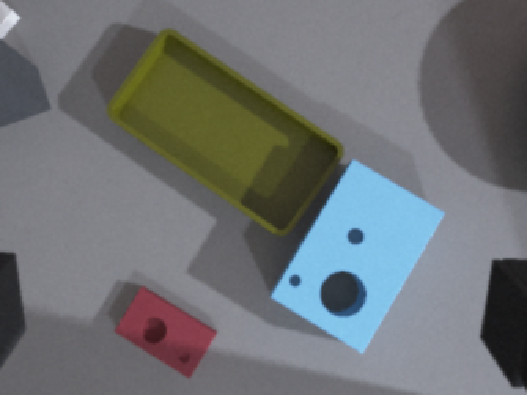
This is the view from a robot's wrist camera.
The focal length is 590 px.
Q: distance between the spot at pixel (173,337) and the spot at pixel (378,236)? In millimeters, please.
169

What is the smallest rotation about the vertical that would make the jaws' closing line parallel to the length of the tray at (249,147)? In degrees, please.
34

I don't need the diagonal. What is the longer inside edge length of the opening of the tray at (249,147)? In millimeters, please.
160

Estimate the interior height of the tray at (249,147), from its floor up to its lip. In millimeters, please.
19

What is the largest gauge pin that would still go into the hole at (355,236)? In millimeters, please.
12

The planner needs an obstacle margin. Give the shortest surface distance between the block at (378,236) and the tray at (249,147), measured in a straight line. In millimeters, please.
6

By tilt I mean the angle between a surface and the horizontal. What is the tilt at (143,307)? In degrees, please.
0

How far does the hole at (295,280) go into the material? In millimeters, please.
9

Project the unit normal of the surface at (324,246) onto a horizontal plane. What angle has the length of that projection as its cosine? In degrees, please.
90

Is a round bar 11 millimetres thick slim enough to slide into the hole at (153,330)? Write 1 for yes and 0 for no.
1

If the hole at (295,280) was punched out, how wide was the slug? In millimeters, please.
9

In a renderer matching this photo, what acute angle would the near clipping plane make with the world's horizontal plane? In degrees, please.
4

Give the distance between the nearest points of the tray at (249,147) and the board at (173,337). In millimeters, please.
86

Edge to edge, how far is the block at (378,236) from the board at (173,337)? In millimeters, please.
50

